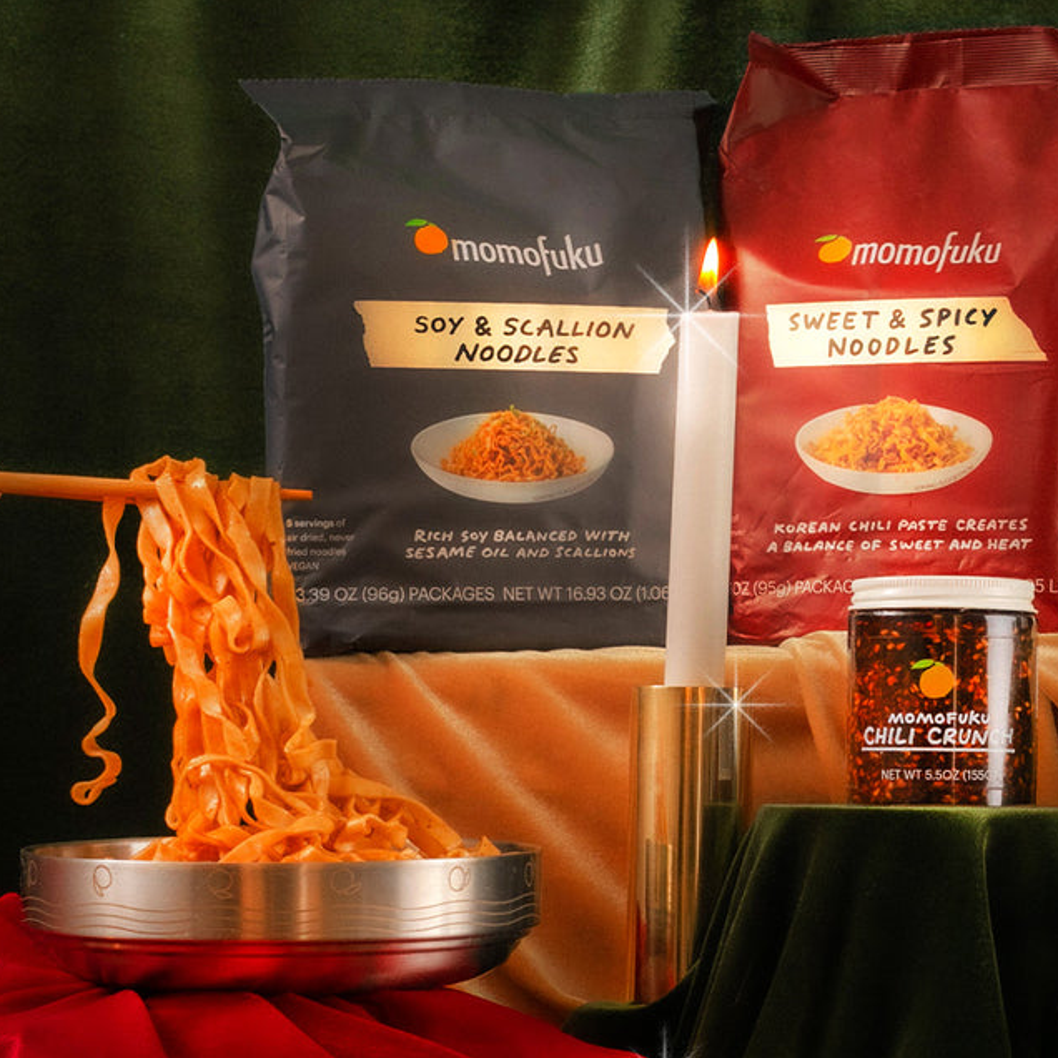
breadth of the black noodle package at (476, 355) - 0.6 ft
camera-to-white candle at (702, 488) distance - 4.3 ft
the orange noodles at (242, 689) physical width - 0.4 ft
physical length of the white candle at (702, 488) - 0.6 ft
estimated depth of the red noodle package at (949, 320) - 4.8 ft
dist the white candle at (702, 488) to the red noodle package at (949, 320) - 0.7 ft
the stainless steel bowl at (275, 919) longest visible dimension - 0.6 ft
